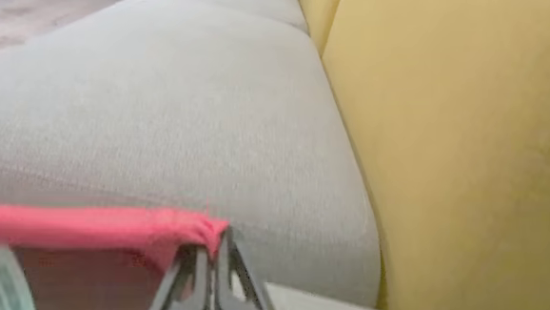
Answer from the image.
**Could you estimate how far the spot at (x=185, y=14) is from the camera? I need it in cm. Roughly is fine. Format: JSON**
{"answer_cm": 107}

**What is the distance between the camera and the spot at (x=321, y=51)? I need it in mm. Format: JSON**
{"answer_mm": 1449}

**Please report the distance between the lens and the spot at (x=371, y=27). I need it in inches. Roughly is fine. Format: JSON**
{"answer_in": 36}

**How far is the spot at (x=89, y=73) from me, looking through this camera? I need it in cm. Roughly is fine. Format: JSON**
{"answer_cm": 60}

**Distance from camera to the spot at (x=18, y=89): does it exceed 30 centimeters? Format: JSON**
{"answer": true}

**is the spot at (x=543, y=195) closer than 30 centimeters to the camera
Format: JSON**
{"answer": false}

